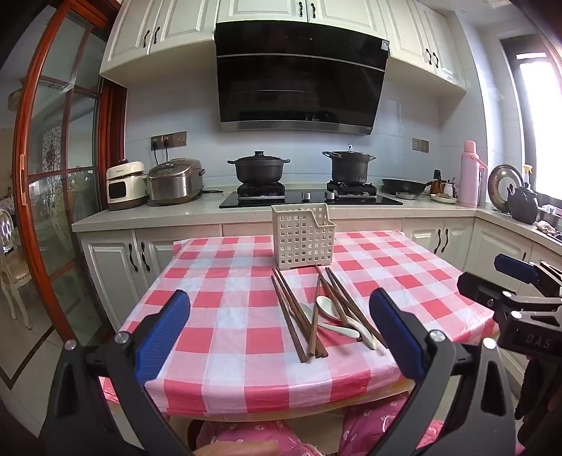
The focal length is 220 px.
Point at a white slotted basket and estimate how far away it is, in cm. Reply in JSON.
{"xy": [303, 228], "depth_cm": 50.6}
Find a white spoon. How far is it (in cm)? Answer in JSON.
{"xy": [346, 331], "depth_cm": 30.3}
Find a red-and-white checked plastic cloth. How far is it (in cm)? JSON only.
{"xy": [233, 360], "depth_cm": 26.5}
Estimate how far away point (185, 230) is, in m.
0.759
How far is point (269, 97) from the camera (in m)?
0.999
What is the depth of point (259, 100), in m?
1.006
